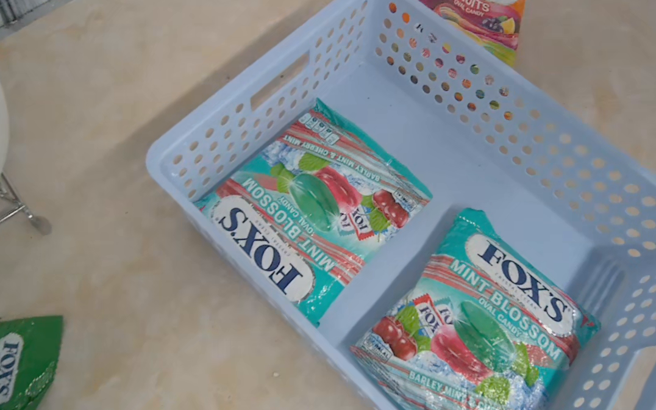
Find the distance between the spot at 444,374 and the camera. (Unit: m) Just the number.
0.284
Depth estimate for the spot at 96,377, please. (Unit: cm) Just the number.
27.5
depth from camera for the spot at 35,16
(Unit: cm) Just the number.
38.8
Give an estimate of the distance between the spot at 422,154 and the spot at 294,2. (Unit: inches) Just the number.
8.2
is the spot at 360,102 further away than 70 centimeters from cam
No.
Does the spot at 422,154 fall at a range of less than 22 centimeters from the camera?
No.
